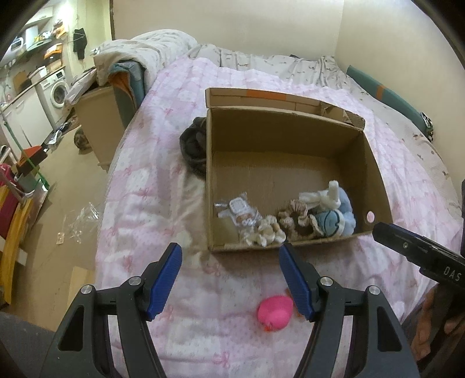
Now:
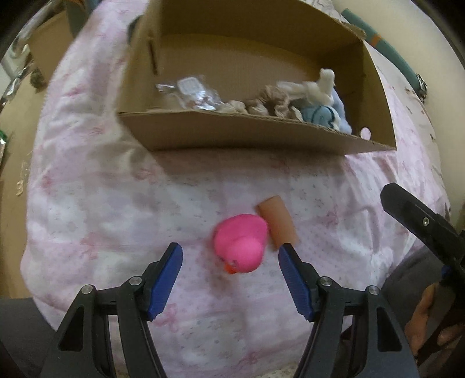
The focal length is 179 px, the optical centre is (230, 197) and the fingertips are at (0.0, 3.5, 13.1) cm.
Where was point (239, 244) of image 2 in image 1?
[274, 313]
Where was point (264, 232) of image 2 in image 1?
[290, 305]
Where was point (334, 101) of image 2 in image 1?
[340, 202]
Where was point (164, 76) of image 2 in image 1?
[217, 194]
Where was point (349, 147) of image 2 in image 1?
[355, 235]
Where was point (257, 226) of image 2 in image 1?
[286, 302]
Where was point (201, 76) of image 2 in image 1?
[245, 193]
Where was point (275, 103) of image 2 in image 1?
[298, 214]
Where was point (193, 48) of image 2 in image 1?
[236, 166]
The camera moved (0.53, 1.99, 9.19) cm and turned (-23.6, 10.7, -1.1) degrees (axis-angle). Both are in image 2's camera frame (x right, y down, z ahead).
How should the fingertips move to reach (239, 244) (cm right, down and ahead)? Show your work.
Match in image 1: (274, 313)
Lens distortion: too large to triangulate
Depth ≈ 12.4 cm
Right of the camera = (x - centre x) * depth / focal length = (239 - 230) * 12.4 / 179 = 0.6 cm
Down from the camera = (y - centre y) * depth / focal length = (244 - 197) * 12.4 / 179 = 3.3 cm
Offset = (right, down, depth) - fingertips = (0.6, 3.3, 12.4) - (0.0, 3.5, 13.1) = (0.6, -0.2, -0.7) cm
Between the fingers? yes
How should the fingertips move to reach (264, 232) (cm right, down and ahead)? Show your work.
Match in image 1: (290, 305)
Lens distortion: too large to triangulate
Depth ≈ 13.8 cm
Right of the camera = (x - centre x) * depth / focal length = (264 - 230) * 13.8 / 179 = 2.6 cm
Down from the camera = (y - centre y) * depth / focal length = (232 - 197) * 13.8 / 179 = 2.7 cm
Offset = (right, down, depth) - fingertips = (2.6, 2.7, 13.8) - (0.0, 3.5, 13.1) = (2.6, -0.8, 0.7) cm
Between the fingers? maybe
